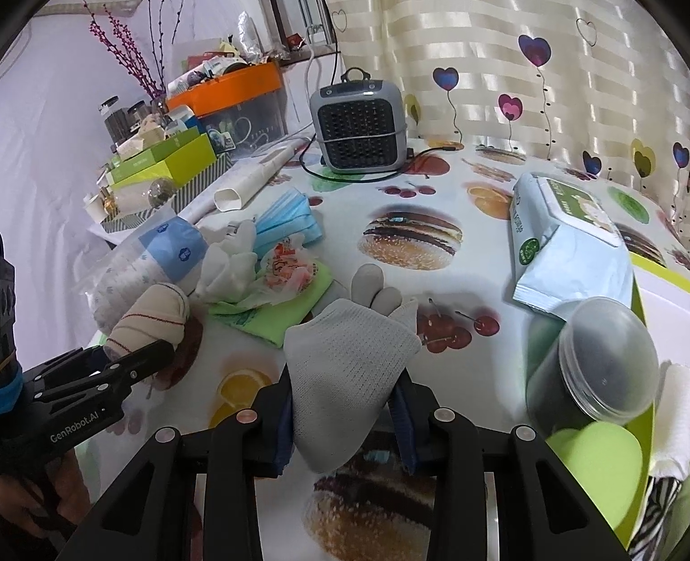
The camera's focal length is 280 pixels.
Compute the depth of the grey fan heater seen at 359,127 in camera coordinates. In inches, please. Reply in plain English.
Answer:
About 12.3 inches from the camera.
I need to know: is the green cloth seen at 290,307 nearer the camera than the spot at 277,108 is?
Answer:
Yep.
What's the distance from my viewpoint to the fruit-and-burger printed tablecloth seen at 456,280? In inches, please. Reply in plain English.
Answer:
Roughly 8.2 inches from the viewpoint.
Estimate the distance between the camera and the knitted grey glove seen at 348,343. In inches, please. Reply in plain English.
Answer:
That's 4.0 inches.
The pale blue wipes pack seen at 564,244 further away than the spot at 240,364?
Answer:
Nope.
